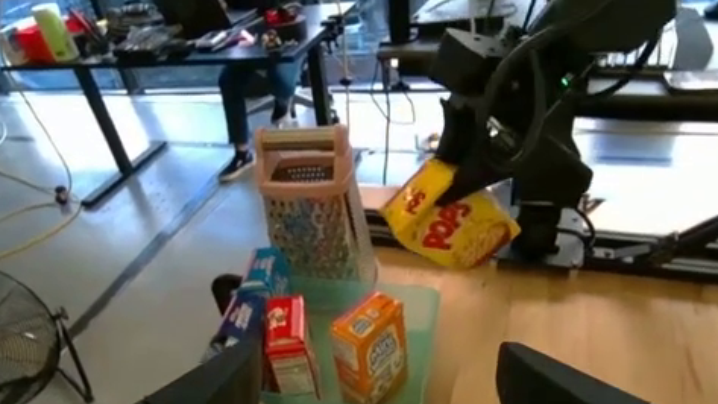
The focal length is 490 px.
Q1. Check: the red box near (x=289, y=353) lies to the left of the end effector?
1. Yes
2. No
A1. 1.

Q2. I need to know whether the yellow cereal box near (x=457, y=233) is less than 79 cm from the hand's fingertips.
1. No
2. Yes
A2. 2.

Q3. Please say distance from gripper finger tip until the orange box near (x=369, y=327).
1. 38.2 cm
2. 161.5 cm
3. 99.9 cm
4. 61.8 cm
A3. 1.

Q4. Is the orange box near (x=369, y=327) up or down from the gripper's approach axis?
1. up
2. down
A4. 2.

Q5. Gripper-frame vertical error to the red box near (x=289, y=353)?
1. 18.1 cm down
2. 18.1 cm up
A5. 1.

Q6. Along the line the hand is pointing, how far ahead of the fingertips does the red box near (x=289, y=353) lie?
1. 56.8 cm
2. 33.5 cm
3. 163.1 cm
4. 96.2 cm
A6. 2.

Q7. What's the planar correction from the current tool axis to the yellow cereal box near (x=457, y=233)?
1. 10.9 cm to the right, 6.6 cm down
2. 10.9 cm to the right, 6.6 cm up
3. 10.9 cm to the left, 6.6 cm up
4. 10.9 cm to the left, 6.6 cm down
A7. 1.

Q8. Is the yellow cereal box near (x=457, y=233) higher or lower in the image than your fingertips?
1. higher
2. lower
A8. 1.

